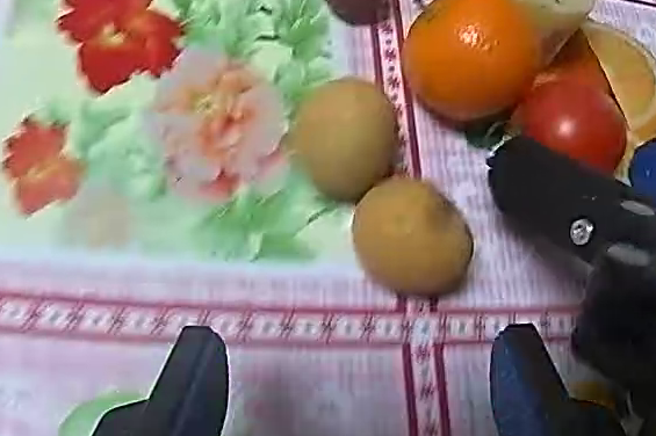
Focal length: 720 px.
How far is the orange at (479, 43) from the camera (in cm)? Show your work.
Actual size ≈ 3.6 cm
Endpoints: (427, 108), (514, 1)
Size in the image = √((514 − 427)² + (108 − 1)²) = 138 px
Distance = focal length × actual size ÷ size in the image = 720 × 3.6 ÷ 138 = 18.8 cm
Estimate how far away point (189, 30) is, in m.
0.19
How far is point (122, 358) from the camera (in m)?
0.14
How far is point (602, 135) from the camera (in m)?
0.17
